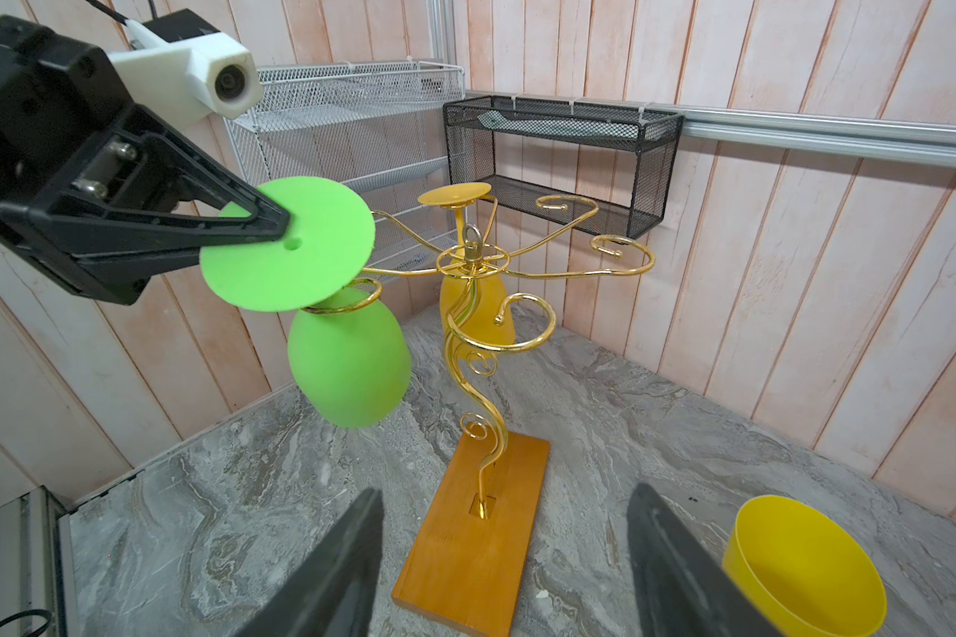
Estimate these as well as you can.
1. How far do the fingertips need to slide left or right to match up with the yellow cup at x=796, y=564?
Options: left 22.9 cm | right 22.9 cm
right 22.9 cm
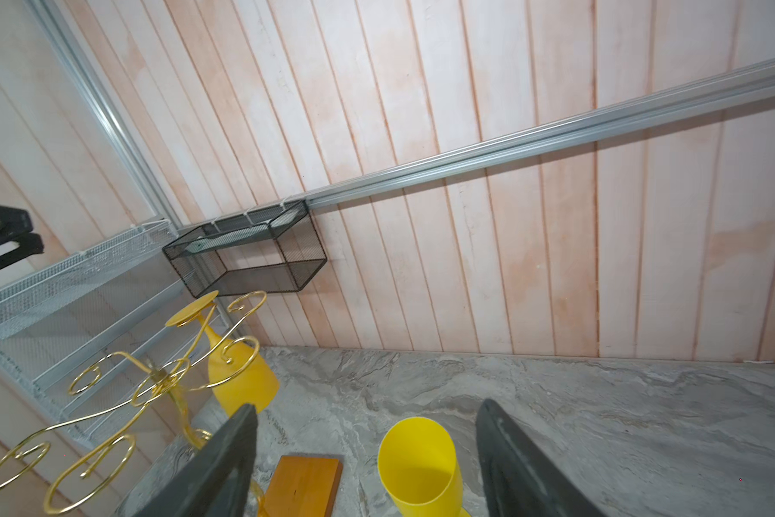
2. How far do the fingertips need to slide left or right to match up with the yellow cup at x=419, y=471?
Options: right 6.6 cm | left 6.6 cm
right 6.6 cm
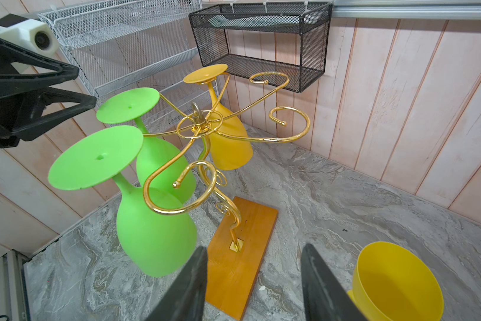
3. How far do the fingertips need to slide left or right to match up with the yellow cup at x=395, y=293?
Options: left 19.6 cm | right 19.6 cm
right 19.6 cm
